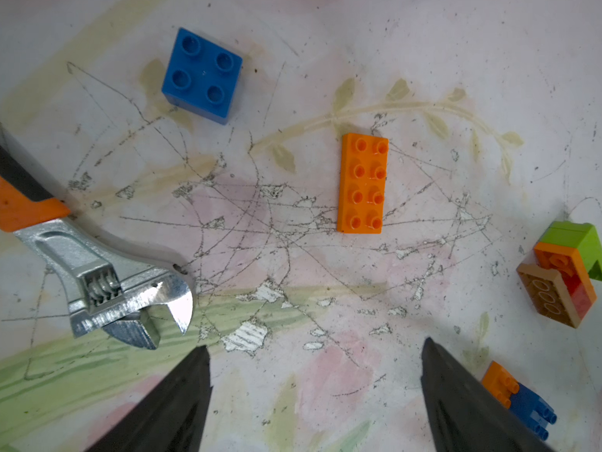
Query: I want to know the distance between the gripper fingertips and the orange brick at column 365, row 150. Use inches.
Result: about 4.8 in
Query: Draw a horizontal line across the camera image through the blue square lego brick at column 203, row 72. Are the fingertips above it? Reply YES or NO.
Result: NO
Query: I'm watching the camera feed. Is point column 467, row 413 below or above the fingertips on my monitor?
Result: below
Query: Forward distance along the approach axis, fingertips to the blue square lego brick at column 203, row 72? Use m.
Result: about 0.085 m
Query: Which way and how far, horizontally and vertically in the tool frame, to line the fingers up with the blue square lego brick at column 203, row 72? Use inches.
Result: left: 2.3 in / up: 3.5 in
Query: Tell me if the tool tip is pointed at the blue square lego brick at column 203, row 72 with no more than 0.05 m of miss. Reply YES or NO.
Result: NO
